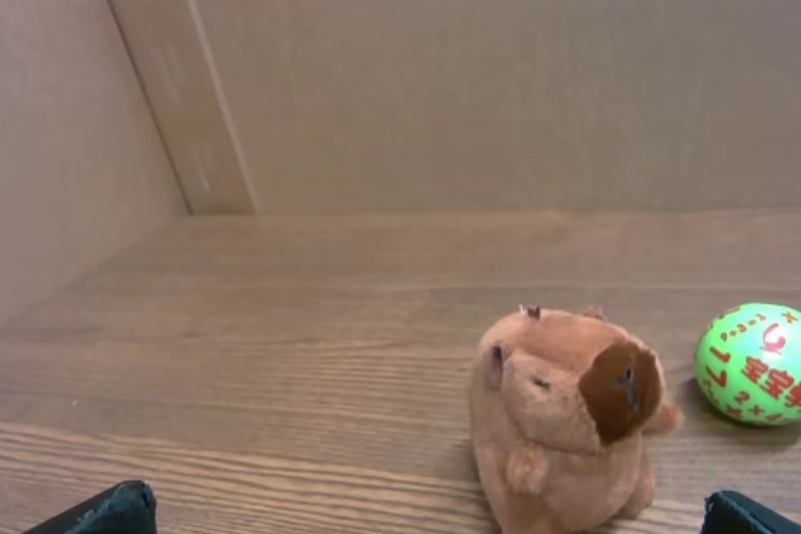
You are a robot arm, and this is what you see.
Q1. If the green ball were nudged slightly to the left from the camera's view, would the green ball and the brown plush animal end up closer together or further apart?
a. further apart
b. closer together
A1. b

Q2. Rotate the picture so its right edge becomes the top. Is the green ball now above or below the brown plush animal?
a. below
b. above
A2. b

